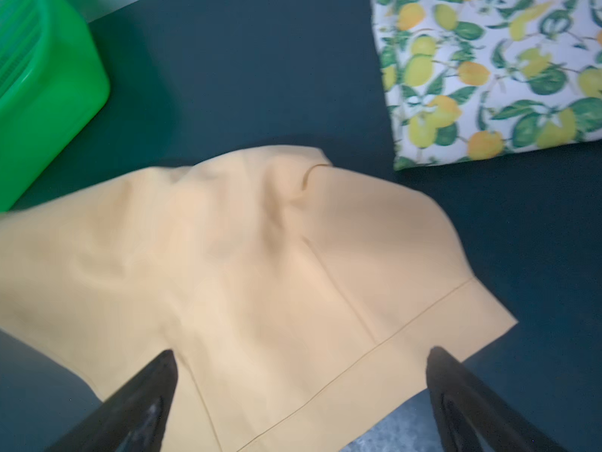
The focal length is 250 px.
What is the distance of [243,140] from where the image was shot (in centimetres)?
28.2

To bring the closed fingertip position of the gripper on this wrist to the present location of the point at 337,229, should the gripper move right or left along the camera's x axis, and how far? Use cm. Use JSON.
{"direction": "right", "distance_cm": 3.3}

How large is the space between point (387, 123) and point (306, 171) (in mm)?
87

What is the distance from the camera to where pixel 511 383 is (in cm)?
17.4

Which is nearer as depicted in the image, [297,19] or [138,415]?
[138,415]

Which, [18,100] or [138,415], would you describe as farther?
[18,100]

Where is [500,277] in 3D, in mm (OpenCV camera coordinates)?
(144, 35, 185)

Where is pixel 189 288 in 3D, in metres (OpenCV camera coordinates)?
(-0.112, 0.059, 0.255)

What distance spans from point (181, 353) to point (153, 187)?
166 millimetres

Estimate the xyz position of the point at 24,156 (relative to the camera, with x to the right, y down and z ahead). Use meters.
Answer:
(-0.411, -0.097, 0.371)

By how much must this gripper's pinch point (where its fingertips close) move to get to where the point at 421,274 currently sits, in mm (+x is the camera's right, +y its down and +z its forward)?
(96, -13, 106)

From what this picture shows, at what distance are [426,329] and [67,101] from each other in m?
0.502

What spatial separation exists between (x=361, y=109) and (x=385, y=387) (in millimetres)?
225

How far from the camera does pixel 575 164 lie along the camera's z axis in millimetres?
180

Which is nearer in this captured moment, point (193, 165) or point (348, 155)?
point (348, 155)

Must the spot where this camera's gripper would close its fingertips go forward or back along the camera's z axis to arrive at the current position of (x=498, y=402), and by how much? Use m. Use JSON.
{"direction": "back", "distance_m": 0.025}

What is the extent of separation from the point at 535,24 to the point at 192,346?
0.381 meters

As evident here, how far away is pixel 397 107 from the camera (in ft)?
0.668

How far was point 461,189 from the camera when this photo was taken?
20.2 centimetres

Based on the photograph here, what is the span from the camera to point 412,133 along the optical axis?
0.196 m

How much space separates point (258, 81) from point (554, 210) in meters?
0.293

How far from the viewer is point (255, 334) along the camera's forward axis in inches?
9.05

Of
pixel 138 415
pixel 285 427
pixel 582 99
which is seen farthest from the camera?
pixel 285 427

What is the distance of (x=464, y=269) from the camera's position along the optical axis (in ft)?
0.632

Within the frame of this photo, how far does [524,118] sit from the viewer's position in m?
0.173

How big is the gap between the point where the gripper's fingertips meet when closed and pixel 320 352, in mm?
135

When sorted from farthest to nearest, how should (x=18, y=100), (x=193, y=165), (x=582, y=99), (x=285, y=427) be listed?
(x=18, y=100) → (x=193, y=165) → (x=285, y=427) → (x=582, y=99)
